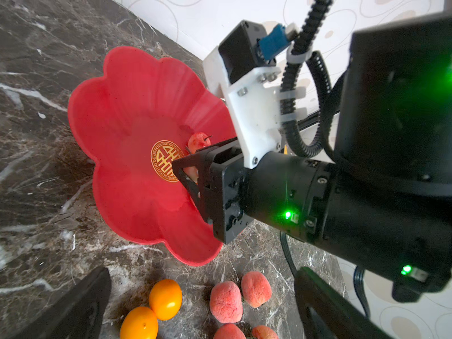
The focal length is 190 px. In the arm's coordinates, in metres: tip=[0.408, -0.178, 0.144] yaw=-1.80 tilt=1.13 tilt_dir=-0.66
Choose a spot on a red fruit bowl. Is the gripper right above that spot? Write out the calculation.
Red fruit bowl: pixel (137, 111)
Going straight down, the gripper lands at: (110, 277)
Offset right in the image ≈ -0.012 m, ignoring height (the point only appears right of the landing spot because of the viewpoint)
Offset up in the image ≈ 0.181 m
Image right, in the arm's axes = (cos(yaw), sin(yaw)) = (cos(-1.80), sin(-1.80)) = (-0.227, -0.974)
Image up, in the arm's axes = (-sin(yaw), cos(yaw)) = (0.974, -0.227)
Move = offset right * image right + offset up * image up = -0.012 * (-0.227, -0.974) + 0.181 * (0.974, -0.227) = (0.179, -0.029) m
Goal = tip + move = (0.408, -0.178) + (0.179, -0.029) = (0.587, -0.207) m
Length of the move = sqrt(0.179^2 + (-0.029)^2) = 0.181 m
Lined up (within 0.02 m)? 0.181 >= 0.02, so no
